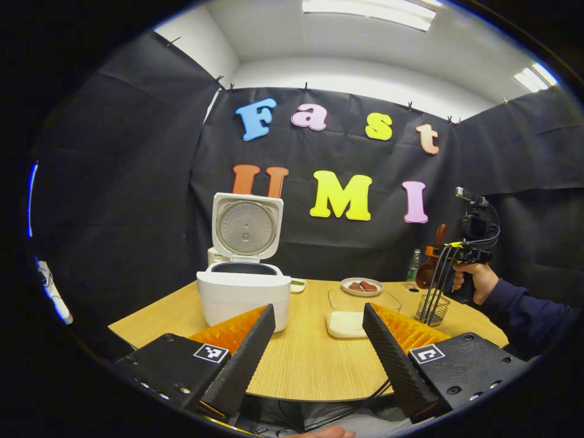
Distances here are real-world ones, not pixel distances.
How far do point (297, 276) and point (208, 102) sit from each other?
1.35 meters

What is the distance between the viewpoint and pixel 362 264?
1001 millimetres

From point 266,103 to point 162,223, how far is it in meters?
1.00

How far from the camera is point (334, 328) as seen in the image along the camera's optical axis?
0.41 meters

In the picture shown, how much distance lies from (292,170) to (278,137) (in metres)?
0.25

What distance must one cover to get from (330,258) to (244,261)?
546 mm

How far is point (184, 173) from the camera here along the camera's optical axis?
0.95m

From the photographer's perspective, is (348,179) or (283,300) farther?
(348,179)

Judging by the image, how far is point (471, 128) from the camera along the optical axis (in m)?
0.78

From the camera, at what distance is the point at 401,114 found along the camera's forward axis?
101.1 cm

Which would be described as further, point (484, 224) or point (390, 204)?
point (390, 204)

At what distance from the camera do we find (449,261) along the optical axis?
10.73 inches

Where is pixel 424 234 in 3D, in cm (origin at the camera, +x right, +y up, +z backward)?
(79.3, -10.7, -97.2)

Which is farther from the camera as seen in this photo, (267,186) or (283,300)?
(267,186)

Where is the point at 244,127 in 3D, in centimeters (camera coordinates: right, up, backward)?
(-31.9, 63.2, -105.4)

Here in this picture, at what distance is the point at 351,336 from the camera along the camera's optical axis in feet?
1.27

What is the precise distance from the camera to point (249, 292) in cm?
36.8

